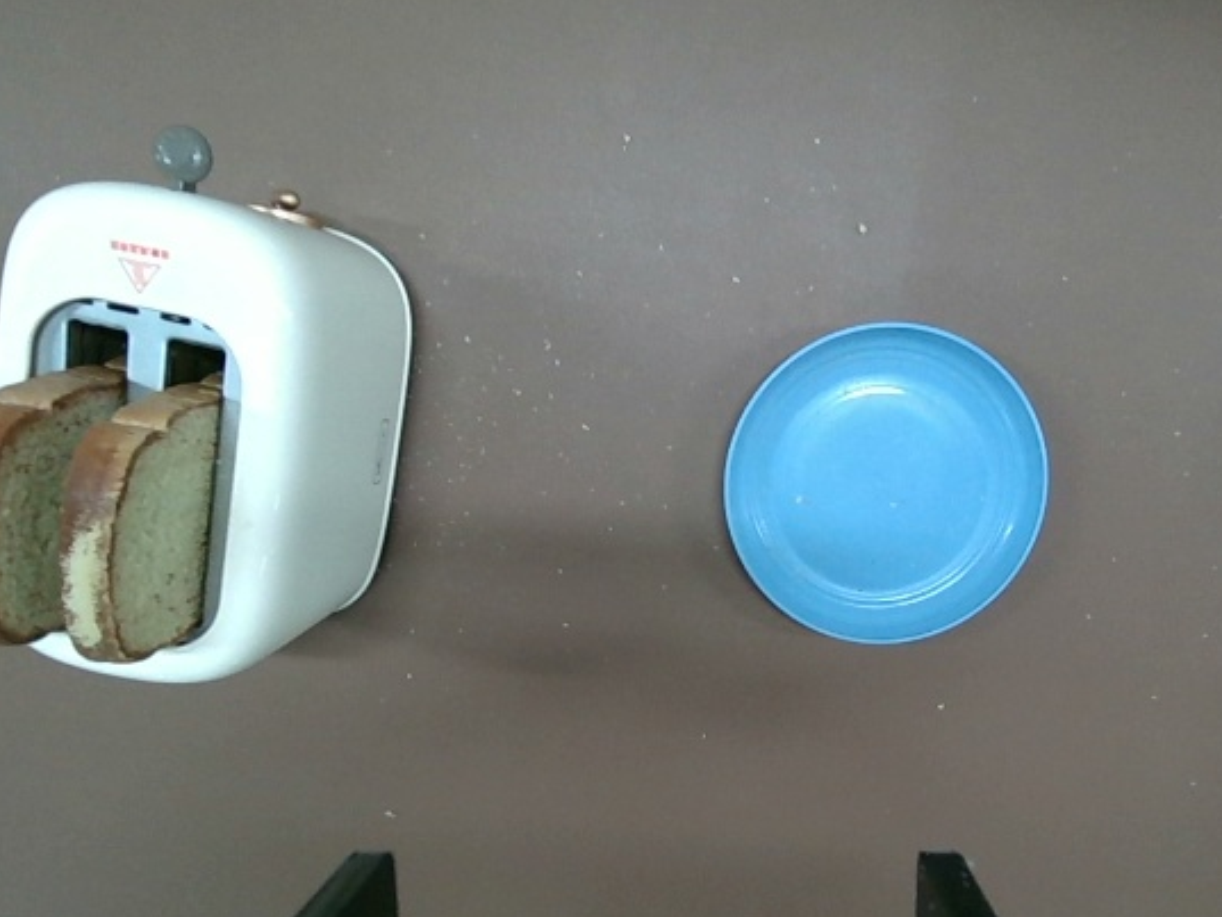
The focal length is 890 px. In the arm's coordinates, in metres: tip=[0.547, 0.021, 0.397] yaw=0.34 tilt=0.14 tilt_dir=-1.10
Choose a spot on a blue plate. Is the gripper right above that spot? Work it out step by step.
Blue plate: pixel (884, 483)
Going straight down, the gripper lands at: (686, 490)
Offset right in the picture ≈ 0.124 m
Offset up in the picture ≈ 0.003 m
Picture right, in the arm's axes = (cos(yaw), sin(yaw)) = (cos(0.34), sin(0.34)) = (0.943, 0.333)
Picture up, in the arm's axes = (-sin(yaw), cos(yaw)) = (-0.333, 0.943)
Move = offset right × picture right + offset up × picture up = 0.124 × (0.943, 0.333) + 0.003 × (-0.333, 0.943) = (0.116, 0.044) m
Goal = tip + move = (0.547, 0.021) + (0.116, 0.044) = (0.663, 0.065) m
Distance to move = √(0.116² + 0.044²) = 0.124 m
Lined up (within 0.02 m)? 0.124 ≥ 0.02, so no
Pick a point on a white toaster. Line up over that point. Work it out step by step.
White toaster: pixel (296, 435)
Going straight down, the gripper lands at: (686, 490)
Offset right in the picture ≈ -0.172 m
Offset up in the picture ≈ 0.056 m
Picture right, in the arm's axes = (cos(yaw), sin(yaw)) = (cos(0.34), sin(0.34)) = (0.943, 0.333)
Picture up, in the arm's axes = (-sin(yaw), cos(yaw)) = (-0.333, 0.943)
Move = offset right × picture right + offset up × picture up = -0.172 × (0.943, 0.333) + 0.056 × (-0.333, 0.943) = (-0.181, -0.004) m
Goal = tip + move = (0.547, 0.021) + (-0.181, -0.004) = (0.366, 0.017) m
Distance to move = √((-0.181)² + (-0.004)²) = 0.181 m
Lined up already (within 0.02 m)? 0.181 ≥ 0.02, so no
